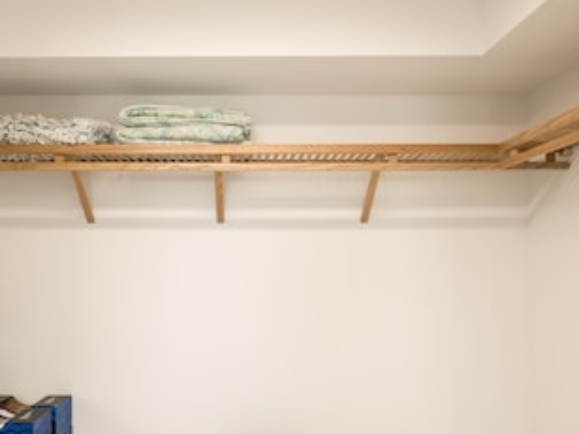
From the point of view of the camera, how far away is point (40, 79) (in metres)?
2.39

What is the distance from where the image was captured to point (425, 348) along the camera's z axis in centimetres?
264

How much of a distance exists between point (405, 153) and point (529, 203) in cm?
79

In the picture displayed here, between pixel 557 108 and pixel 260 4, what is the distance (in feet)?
4.36

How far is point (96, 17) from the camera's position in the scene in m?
2.18

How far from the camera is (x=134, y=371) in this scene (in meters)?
2.49

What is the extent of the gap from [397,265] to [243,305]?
29.3 inches

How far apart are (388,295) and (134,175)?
4.29 feet

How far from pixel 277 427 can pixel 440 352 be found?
84 centimetres

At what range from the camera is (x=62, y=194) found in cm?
252

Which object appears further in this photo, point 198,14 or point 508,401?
point 508,401

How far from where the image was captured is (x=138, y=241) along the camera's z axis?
2.54m

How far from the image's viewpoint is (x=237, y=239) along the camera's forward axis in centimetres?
259

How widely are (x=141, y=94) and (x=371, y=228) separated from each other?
123 cm

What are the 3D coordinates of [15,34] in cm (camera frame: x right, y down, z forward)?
(-108, -71, 216)

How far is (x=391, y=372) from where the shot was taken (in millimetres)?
2618

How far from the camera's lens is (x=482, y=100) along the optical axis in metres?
2.77

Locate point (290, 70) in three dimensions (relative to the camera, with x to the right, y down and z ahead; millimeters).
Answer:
(-7, -594, 2353)

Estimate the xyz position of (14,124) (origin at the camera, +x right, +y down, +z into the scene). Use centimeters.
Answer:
(-112, -37, 219)
